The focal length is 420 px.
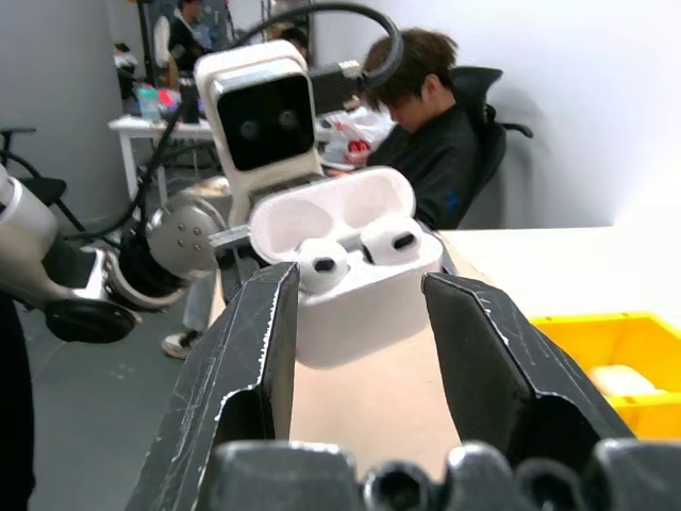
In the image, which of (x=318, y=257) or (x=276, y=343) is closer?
(x=276, y=343)

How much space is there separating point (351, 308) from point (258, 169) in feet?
0.294

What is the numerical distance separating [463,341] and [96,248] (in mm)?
324

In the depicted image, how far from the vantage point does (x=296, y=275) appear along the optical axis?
0.292ft

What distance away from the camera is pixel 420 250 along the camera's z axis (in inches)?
4.94

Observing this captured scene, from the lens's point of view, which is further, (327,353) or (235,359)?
(327,353)

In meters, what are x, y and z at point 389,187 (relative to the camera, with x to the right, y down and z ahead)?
(0.021, -0.025, 0.160)

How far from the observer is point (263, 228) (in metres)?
0.147

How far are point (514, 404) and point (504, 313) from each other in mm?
16

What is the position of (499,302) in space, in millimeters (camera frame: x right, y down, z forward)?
(29, 8, 73)

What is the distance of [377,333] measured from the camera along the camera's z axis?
126 millimetres

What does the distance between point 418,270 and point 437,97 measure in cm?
103.7

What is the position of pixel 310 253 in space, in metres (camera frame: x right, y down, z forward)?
(-0.007, 0.000, 0.122)

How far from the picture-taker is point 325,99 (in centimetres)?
18.2

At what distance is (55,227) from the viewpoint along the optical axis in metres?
0.306

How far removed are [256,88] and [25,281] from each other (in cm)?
24.8

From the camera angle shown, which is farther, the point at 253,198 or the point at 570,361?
the point at 253,198

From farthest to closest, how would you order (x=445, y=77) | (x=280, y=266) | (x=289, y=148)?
(x=445, y=77)
(x=289, y=148)
(x=280, y=266)

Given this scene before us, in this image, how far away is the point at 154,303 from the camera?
0.328 m

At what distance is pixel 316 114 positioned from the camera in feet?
0.606

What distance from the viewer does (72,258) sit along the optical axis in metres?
0.316

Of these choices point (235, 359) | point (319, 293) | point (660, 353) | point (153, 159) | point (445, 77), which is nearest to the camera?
point (235, 359)

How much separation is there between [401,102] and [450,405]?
1.050m
